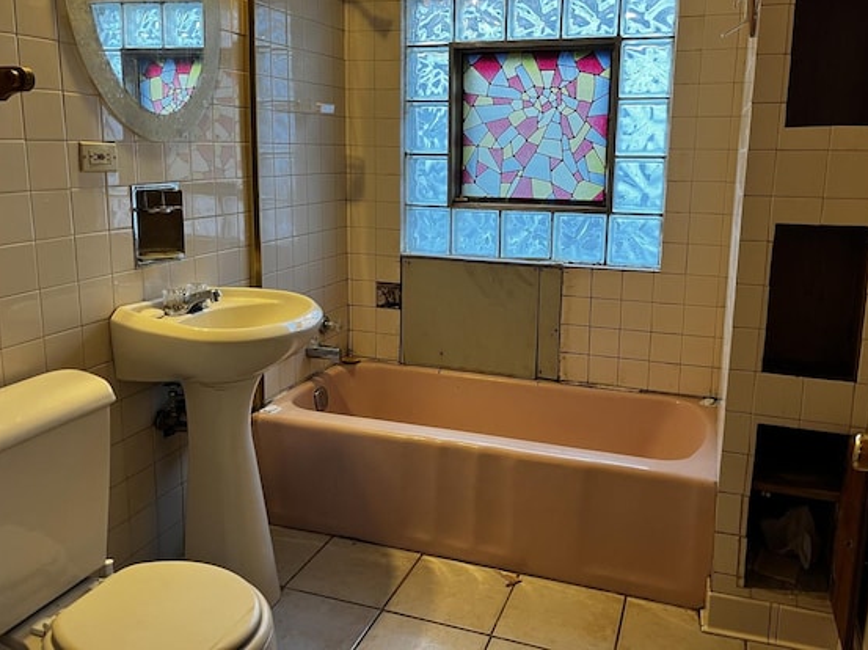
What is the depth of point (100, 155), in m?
1.882
